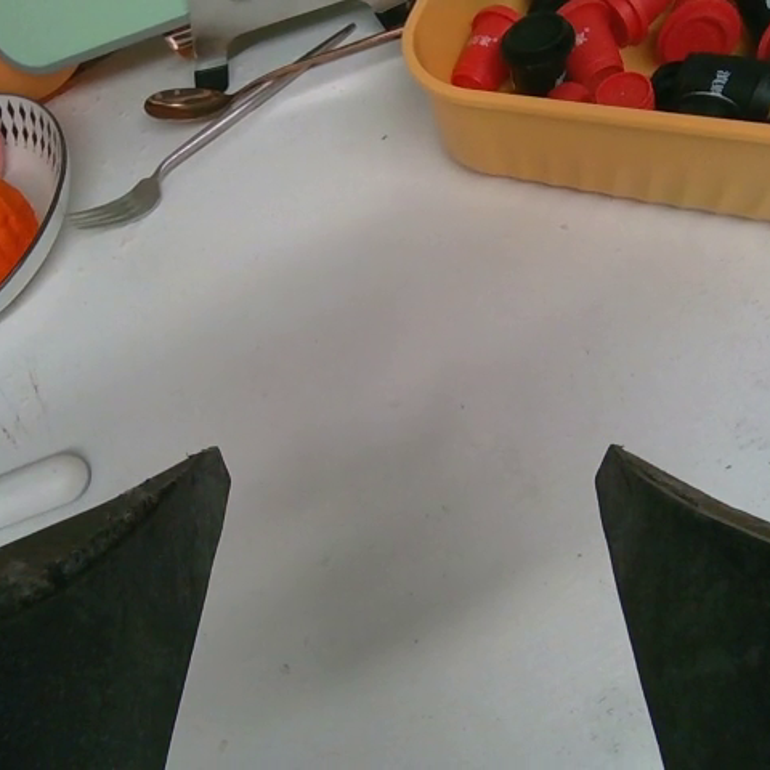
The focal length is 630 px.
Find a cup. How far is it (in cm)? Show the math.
Location: (539, 40)
Opposite edges: (503, 43), (564, 61)
Size in the image = √((564 − 503)² + (61 − 43)²) = 64 px
True size ≈ 3.2 cm
Distance from the camera = focal length × true size ÷ size in the image = 630 × 3.2 ÷ 64 = 31.5 cm
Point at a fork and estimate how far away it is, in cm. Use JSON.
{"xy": [140, 199], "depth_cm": 39.0}
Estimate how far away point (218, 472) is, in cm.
14.3
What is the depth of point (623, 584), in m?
0.126
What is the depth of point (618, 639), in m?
0.230
